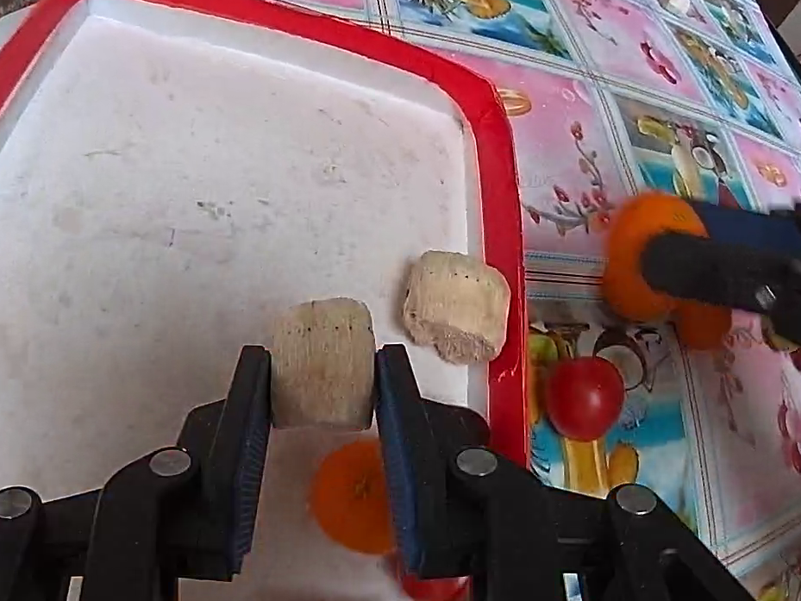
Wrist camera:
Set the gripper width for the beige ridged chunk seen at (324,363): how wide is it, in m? Looks like 0.021m.
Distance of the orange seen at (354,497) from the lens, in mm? That's 125mm.
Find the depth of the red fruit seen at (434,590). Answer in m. It's roughly 0.120m from the lens.
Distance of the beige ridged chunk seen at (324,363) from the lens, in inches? I'd estimate 4.2in.
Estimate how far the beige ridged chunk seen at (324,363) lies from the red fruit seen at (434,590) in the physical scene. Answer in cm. They're about 8.1cm apart.
